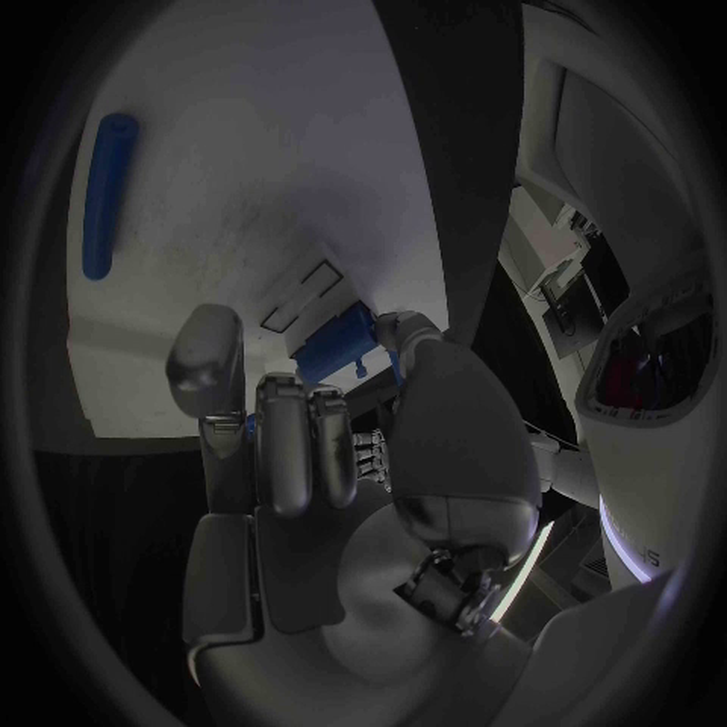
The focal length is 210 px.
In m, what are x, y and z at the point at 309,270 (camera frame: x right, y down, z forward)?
(-0.026, -0.039, 0.102)

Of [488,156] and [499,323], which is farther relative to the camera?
[499,323]

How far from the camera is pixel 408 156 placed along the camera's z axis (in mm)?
78

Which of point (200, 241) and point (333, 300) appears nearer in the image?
point (200, 241)

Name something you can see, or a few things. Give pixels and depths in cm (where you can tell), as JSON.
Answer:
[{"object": "blue rod", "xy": [109, 196]}, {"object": "blue cylinder", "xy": [333, 353], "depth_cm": 13.1}]

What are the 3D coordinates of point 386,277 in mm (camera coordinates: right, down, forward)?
(22, -52, 150)

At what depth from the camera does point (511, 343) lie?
3.573 ft

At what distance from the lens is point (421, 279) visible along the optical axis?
171mm

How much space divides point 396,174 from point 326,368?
0.10 m

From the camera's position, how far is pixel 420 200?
0.10 meters

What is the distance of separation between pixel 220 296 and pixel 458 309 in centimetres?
28.8

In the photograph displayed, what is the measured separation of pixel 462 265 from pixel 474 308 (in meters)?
0.15

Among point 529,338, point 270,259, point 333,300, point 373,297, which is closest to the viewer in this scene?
point 270,259

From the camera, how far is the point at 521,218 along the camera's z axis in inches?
37.53

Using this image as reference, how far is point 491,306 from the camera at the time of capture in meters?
1.17

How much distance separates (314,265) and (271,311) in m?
0.03

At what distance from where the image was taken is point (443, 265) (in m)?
0.17

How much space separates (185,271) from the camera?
75 mm
